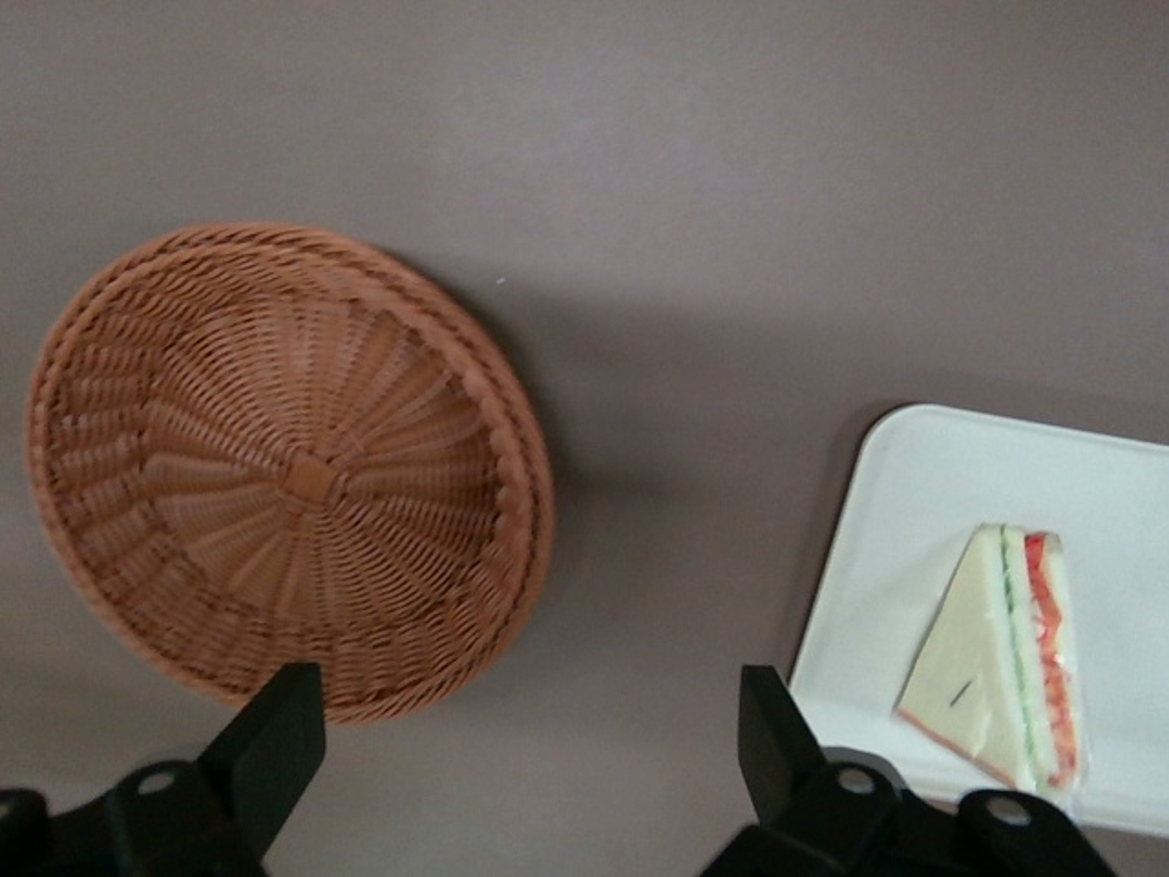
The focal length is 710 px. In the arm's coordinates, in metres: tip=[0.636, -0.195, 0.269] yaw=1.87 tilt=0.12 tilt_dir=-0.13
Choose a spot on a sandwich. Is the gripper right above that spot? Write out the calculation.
Sandwich: pixel (992, 689)
Where the gripper would land: (588, 413)
Gap right in the image ~ 0.223 m
Gap up in the image ~ -0.141 m
Image right, in the arm's axes = (cos(yaw), sin(yaw)) = (cos(1.87), sin(1.87)) = (-0.295, 0.956)
Image up, in the arm's axes = (-sin(yaw), cos(yaw)) = (-0.956, -0.295)
Move = gap right * image right + gap up * image up = 0.223 * (-0.295, 0.956) + (-0.141) * (-0.956, -0.295) = (0.069, 0.255) m
New position = tip + move = (0.636, -0.195) + (0.069, 0.255) = (0.705, 0.060) m
Distance to move = sqrt(0.069**2 + 0.255**2) = 0.264 m
Lined up (within 0.02 m)? 0.264 >= 0.02, so no
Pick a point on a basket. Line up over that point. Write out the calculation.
Basket: pixel (289, 457)
Where the gripper would land: (588, 413)
Gap right in the image ~ -0.179 m
Gap up in the image ~ -0.023 m
Image right, in the arm's axes = (cos(yaw), sin(yaw)) = (cos(1.87), sin(1.87)) = (-0.295, 0.956)
Image up, in the arm's axes = (-sin(yaw), cos(yaw)) = (-0.956, -0.295)
Move = gap right * image right + gap up * image up = -0.179 * (-0.295, 0.956) + (-0.023) * (-0.956, -0.295) = (0.075, -0.164) m
New position = tip + move = (0.636, -0.195) + (0.075, -0.164) = (0.711, -0.359) m
Distance to move = sqrt(0.075**2 + (-0.164)**2) = 0.180 m
Lined up already (within 0.02 m)? 0.180 >= 0.02, so no
